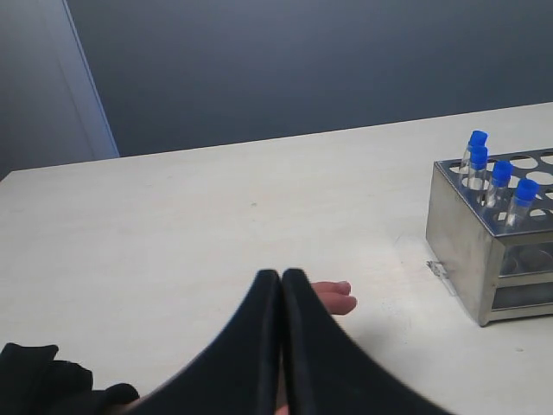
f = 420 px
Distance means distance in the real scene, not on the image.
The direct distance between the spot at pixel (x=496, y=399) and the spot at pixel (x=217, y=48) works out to 80.8 cm.
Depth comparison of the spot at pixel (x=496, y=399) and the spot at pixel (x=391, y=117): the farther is the spot at pixel (x=391, y=117).
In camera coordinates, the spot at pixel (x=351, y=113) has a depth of 100.3 cm.
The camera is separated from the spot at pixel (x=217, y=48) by 91.2 cm.
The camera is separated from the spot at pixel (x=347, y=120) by 101.2 cm.
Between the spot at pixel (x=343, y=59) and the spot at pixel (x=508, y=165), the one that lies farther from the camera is the spot at pixel (x=343, y=59).
